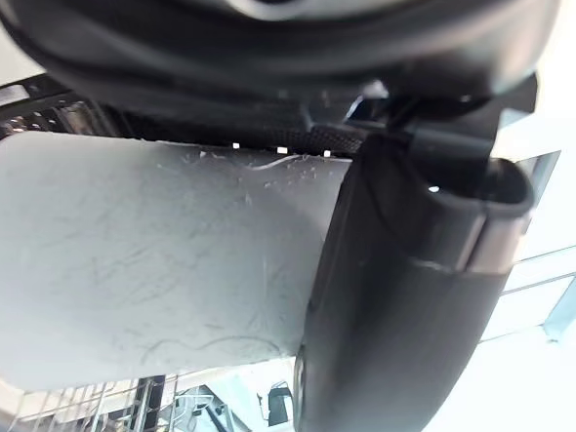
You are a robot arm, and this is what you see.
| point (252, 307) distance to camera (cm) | 9.0 |
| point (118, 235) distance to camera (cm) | 8.5 |
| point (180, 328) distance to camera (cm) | 8.9 |
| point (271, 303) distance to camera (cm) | 8.9 |
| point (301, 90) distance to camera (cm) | 5.2 |
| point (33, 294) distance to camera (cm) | 8.3 |
